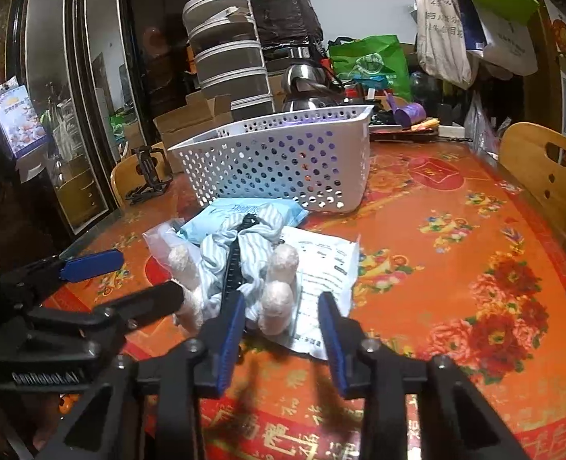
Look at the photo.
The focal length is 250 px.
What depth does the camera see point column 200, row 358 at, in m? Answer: It's 0.072 m away.
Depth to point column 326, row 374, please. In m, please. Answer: It's 0.148 m away.
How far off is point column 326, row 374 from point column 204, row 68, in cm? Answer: Close to 86.8 cm.
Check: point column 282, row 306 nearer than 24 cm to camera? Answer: Yes
